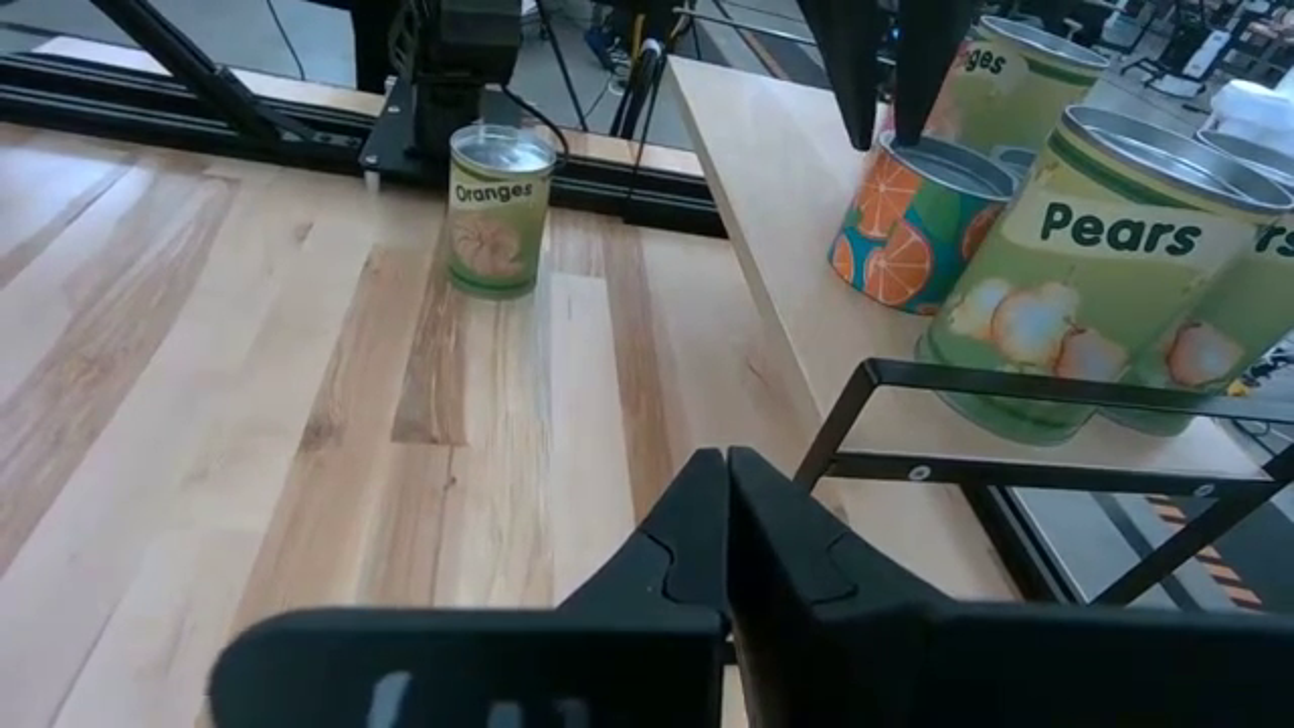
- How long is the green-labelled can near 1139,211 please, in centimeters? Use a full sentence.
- The actual length of the green-labelled can near 1139,211 is close to 9.0 cm.
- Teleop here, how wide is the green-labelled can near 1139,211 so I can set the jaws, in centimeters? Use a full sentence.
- The width across the green-labelled can near 1139,211 works out to 6.0 cm.
